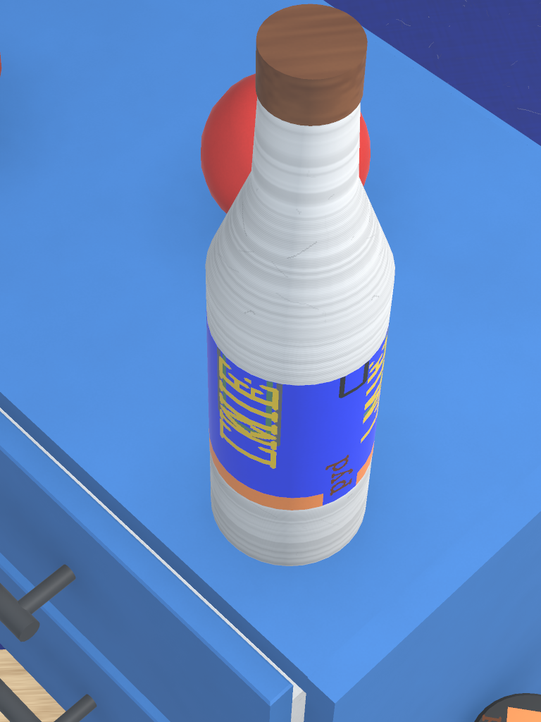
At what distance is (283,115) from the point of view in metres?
0.43

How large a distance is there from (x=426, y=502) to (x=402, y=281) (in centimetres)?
11.1

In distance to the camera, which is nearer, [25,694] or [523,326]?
[523,326]

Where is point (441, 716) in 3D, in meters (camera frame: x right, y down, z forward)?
(0.075, 0.156, 0.692)

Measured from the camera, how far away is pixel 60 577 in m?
0.66

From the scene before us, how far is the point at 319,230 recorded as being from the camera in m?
0.46

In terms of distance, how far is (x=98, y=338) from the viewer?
65.2cm

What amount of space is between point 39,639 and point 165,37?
30.1cm

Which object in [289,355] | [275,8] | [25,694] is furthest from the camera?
[25,694]

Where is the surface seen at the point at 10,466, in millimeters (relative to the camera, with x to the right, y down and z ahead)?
(-106, 43, 640)

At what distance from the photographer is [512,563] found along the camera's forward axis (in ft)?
2.04

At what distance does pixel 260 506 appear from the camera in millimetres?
559

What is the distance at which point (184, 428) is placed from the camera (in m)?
0.63

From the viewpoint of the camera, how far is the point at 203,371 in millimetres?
642

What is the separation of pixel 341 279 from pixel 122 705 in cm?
32.9

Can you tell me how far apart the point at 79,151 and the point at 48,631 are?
0.23 metres

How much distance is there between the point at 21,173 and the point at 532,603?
0.977 feet

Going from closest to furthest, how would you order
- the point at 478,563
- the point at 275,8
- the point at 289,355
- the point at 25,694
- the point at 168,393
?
the point at 289,355, the point at 478,563, the point at 168,393, the point at 275,8, the point at 25,694

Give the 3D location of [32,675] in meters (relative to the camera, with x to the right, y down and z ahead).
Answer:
(-0.126, 0.167, 0.833)

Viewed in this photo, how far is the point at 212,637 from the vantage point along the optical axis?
0.59m

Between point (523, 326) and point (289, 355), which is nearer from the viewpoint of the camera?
point (289, 355)

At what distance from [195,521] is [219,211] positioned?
160mm

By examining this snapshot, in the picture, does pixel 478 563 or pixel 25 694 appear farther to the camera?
pixel 25 694
